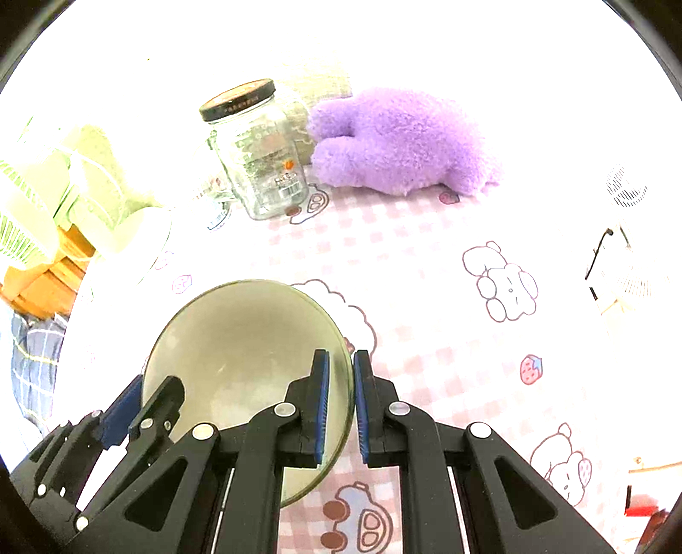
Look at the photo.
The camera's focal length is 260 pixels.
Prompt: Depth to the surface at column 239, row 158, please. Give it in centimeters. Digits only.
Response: 20.4

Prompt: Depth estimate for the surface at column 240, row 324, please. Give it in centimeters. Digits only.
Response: 15.4

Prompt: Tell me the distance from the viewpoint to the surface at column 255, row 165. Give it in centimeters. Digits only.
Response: 21.2

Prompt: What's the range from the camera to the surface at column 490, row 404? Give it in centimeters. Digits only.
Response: 14.8

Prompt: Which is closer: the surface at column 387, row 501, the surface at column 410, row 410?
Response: surface at column 410, row 410

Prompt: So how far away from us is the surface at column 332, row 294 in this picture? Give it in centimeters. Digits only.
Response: 21.2

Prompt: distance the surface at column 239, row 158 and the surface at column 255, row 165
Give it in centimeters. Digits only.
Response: 1.7

